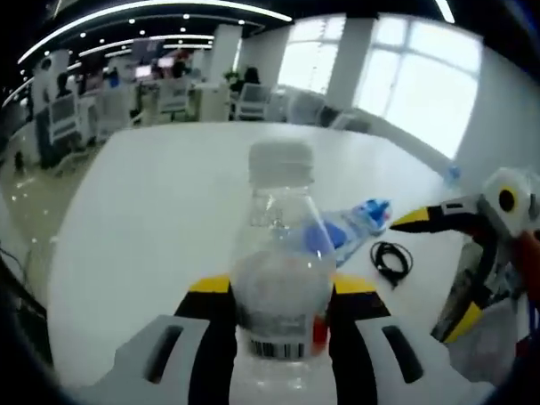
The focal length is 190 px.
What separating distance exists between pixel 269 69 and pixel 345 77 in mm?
2549

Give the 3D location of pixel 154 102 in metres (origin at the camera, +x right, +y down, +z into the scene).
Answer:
(-1.961, -1.627, 2.392)

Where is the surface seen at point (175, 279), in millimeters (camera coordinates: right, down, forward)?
(-154, 124, 261)

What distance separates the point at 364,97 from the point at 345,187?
2576mm

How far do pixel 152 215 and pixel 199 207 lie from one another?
0.11 metres

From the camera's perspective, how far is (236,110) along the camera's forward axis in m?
2.49

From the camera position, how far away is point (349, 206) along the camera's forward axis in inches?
20.46

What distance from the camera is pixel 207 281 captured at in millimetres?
96

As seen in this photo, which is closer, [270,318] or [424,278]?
[270,318]

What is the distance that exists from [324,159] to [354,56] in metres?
2.81

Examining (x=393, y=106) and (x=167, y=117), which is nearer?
(x=393, y=106)

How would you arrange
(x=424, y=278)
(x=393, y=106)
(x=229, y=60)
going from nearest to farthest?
(x=424, y=278) < (x=393, y=106) < (x=229, y=60)

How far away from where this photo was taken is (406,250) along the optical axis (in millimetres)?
400

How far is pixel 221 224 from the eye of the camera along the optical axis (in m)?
0.38

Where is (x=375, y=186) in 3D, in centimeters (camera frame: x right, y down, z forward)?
(42.2, -6.2, 66.8)

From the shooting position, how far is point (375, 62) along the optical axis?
190.2 centimetres

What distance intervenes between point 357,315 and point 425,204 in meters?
0.91

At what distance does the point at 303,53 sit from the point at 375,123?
2.34 metres

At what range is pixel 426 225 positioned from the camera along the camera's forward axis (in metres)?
0.16

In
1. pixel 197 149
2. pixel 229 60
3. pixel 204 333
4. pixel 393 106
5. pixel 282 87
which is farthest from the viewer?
pixel 229 60

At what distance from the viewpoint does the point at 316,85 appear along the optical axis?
9.977ft

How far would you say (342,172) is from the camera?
70.2cm

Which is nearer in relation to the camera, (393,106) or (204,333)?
(204,333)
